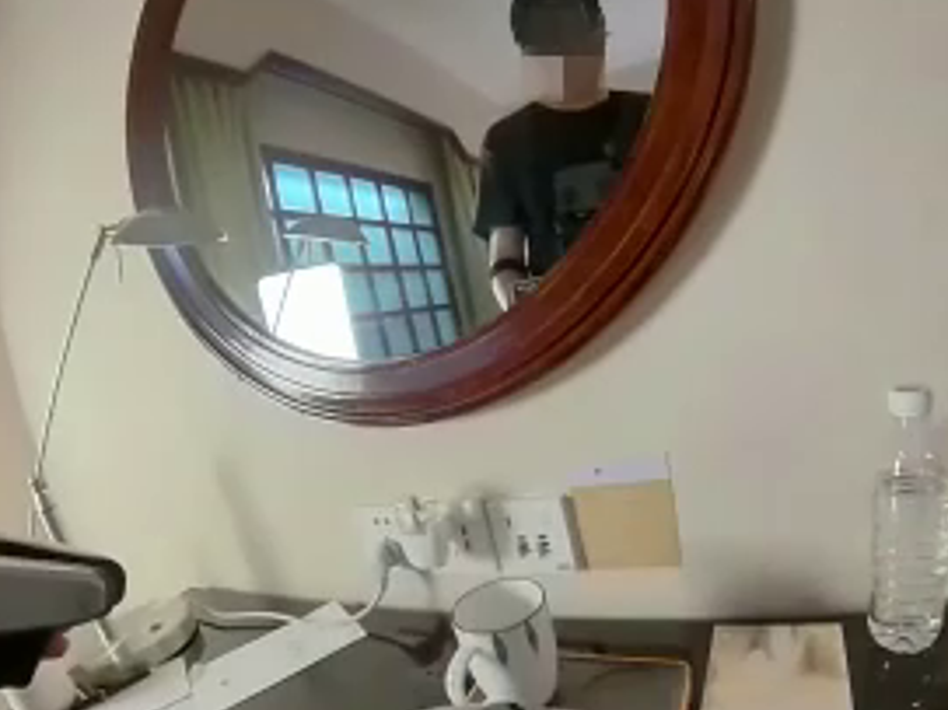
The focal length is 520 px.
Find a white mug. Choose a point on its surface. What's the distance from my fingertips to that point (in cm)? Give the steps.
Where the fingertips would meet: at (491, 682), depth ≈ 10.7 cm
White mug: at (505, 638), depth ≈ 37.3 cm
Ahead = object depth − fingertip depth = 37.3 − 10.7 = 26.6 cm
Right of the fingertips ≈ -0.7 cm
Down from the fingertips ≈ 9.7 cm
Total distance = √(ahead² + right² + down²) = √(26.6² + (-0.7)² + 9.7²) = 28.3 cm
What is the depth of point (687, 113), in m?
0.365
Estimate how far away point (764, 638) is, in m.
0.423
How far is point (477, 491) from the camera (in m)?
0.567
